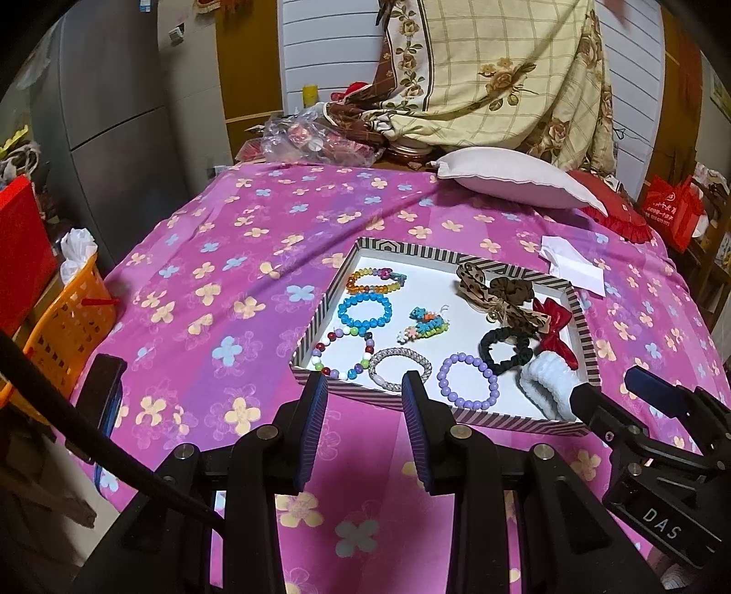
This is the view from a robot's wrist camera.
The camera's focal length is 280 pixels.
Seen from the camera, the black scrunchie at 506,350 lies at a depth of 30.5 centimetres.
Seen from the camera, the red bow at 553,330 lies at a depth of 29.8 centimetres.
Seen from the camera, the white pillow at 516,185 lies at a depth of 48.2 centimetres.
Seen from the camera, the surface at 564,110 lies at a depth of 62.1 centimetres.
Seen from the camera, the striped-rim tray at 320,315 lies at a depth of 30.8 centimetres.
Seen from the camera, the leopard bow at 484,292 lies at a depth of 33.7 centimetres.
